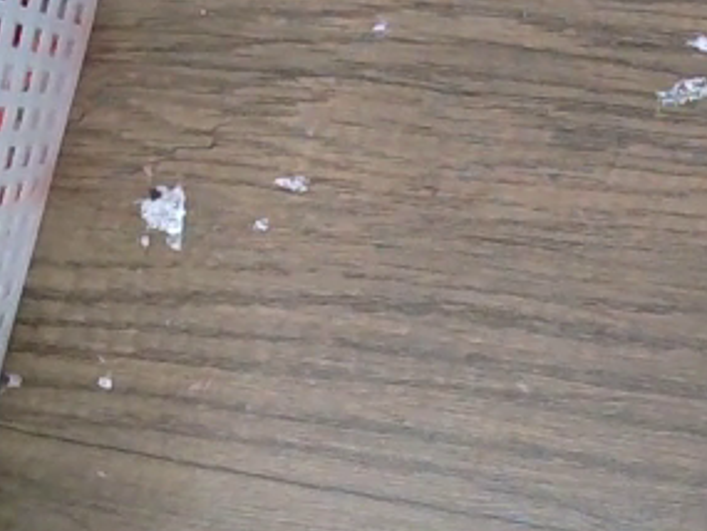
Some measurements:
Find the real distance, not the image one, between the surface at 130,55 and the surface at 261,323. Measure in inches. Round it.
~4 in
Now determine: the surface at 130,55 or the surface at 671,326, which is farther from the camera?
The surface at 130,55
Camera-to-surface at 420,18 range in inches? Round it.
~11 in
From the camera, how far is the surface at 261,323 in inches? Round it.
~12 in
please estimate depth for the surface at 388,95
Measure in inches. Round it.
~11 in
